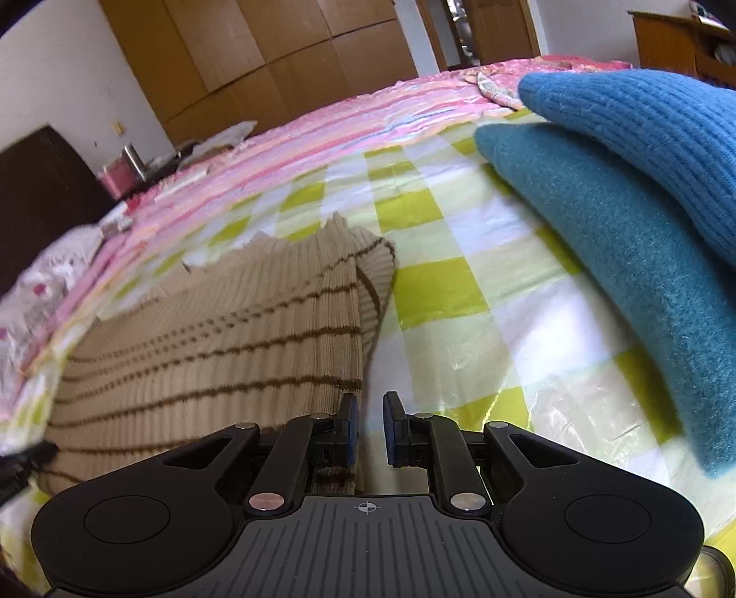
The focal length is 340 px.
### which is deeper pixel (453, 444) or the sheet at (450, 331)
The sheet at (450, 331).

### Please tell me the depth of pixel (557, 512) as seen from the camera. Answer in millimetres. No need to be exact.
50 mm.

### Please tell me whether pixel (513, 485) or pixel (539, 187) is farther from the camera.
Pixel (539, 187).

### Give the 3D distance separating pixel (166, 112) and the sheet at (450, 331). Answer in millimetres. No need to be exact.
2500 mm.

